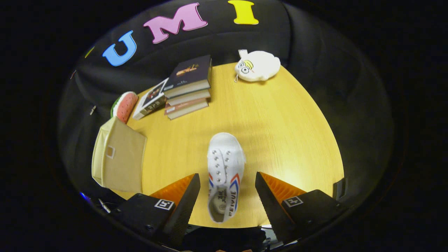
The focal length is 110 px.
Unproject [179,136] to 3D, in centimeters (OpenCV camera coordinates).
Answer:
(-15.4, 2.1, 35.2)

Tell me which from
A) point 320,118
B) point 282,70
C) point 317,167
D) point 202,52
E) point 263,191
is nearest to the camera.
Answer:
point 263,191

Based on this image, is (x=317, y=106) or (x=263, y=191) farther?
(x=317, y=106)

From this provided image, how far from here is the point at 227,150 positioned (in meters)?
0.241

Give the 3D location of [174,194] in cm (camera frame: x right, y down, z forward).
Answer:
(-5.1, 7.2, 8.8)

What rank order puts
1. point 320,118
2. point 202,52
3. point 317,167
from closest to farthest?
point 317,167, point 320,118, point 202,52

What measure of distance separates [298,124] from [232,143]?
0.196 m

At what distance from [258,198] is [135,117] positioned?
0.622 m

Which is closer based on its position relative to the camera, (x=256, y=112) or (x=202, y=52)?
(x=256, y=112)

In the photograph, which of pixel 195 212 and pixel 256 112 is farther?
pixel 256 112

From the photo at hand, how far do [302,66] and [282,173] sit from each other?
2.506ft

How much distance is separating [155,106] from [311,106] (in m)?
0.590

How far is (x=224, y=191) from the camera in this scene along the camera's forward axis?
19.9 centimetres

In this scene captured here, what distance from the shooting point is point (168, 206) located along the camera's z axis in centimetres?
6.0

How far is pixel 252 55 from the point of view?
339mm

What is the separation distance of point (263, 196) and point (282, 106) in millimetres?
298

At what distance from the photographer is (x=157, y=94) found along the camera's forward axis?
0.395 m

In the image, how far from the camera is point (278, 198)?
7.7 cm

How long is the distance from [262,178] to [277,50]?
0.813 meters

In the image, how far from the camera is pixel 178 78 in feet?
1.098

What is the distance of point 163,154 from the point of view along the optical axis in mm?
332

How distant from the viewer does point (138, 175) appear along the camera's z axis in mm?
288

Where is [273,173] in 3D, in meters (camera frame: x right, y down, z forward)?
(0.108, 0.112, 0.231)
